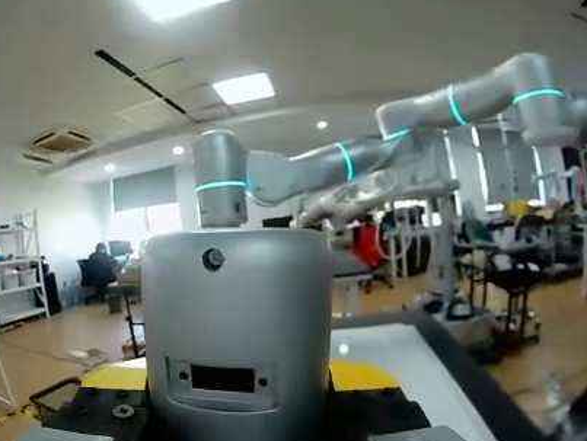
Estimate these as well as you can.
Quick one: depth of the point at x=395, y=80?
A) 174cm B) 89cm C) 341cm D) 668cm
C)
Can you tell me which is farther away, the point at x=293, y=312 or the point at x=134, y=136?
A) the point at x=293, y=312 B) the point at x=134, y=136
B)
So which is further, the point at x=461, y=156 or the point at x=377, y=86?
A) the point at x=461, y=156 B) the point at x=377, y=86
A)
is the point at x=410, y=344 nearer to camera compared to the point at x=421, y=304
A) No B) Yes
B)
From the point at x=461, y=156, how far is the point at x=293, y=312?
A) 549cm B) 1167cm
A)
